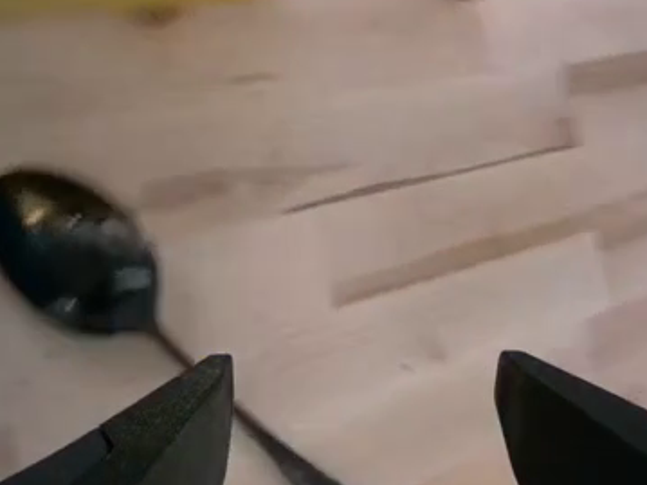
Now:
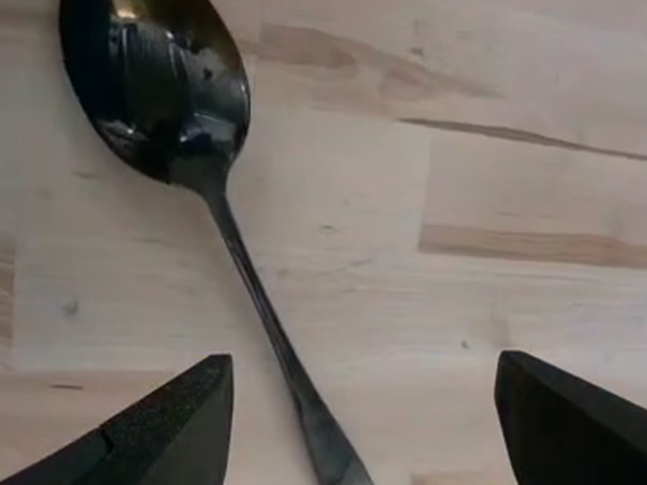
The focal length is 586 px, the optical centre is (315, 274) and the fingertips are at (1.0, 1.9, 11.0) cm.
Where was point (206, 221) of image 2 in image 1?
[155, 350]
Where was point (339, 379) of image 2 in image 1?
[312, 435]
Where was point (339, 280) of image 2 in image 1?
[281, 355]
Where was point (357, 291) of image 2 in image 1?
[299, 358]
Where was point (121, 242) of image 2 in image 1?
[93, 394]
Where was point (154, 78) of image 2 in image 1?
[74, 260]
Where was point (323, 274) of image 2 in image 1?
[266, 356]
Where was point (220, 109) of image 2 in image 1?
[133, 261]
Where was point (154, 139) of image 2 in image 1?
[92, 301]
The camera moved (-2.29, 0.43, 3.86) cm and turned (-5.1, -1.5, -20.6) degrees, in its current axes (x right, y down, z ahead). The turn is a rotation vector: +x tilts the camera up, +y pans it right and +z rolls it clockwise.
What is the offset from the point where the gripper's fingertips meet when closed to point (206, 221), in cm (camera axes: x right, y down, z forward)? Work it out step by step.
Same point in image 1: (155, 350)
Lens distortion: small
With the camera's turn undone = (155, 350) rotated by (5.1, 1.5, 20.6) degrees = (164, 241)
Parallax in x = 164 - 206 = -42 px
Pixels from centre = 164 - 315 = -151 px
Depth = (focal length · move right - pixels from centre · move ahead) / parallax = (586 · (-2.29) - (-151) · 3.86) / (-42) = (-1341.94 - (-582.86)) / (-42) = -759.08 / (-42) = 18.1 cm
Right of the camera = (x - centre x) · depth / focal length = (206 - 315) · 18.1 / 586 = -3.4 cm
Down from the camera = (y - centre y) · depth / focal length = (221 - 274) · 18.1 / 586 = -1.6 cm
From the fingertips = (right, down, depth) - fingertips = (-3.4, -1.6, 18.1) - (1.0, 1.9, 11.0) = (-4.4, -3.5, 7.1) cm
Between the fingers? no
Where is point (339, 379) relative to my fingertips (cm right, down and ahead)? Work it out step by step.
Same point in image 1: (312, 435)
Lens distortion: small
With the camera's turn undone = (312, 435) rotated by (5.1, 1.5, 20.6) degrees = (281, 373)
Parallax in x = 281 - 339 = -58 px
Pixels from centre = 281 - 315 = -34 px
Depth = (focal length · move right - pixels from centre · move ahead) / parallax = (586 · (-2.29) - (-34) · 3.86) / (-58) = (-1341.94 - (-131.24)) / (-58) = -1210.7 / (-58) = 20.9 cm
Right of the camera = (x - centre x) · depth / focal length = (339 - 315) · 20.9 / 586 = 0.9 cm
Down from the camera = (y - centre y) · depth / focal length = (379 - 274) · 20.9 / 586 = 3.7 cm
From the fingertips = (right, down, depth) - fingertips = (0.9, 3.7, 20.9) - (1.0, 1.9, 11.0) = (-0.1, 1.8, 9.9) cm
Between the fingers? no
